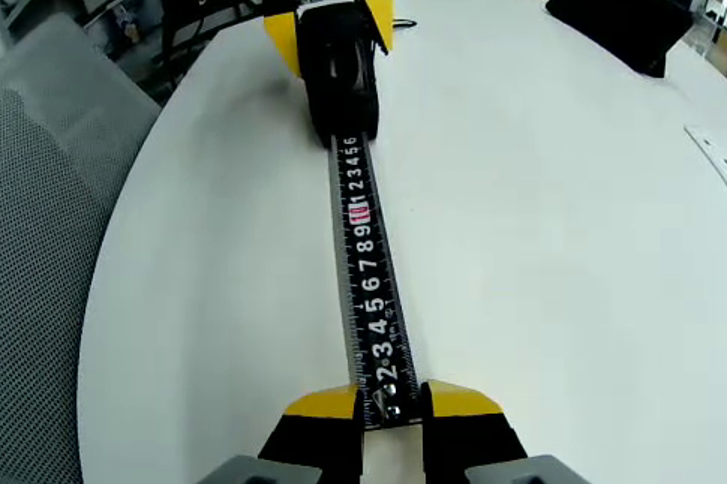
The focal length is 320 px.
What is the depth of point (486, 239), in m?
0.161
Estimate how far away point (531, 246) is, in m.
0.156
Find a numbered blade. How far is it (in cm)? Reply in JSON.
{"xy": [376, 336], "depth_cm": 13.0}
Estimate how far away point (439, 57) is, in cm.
27.5
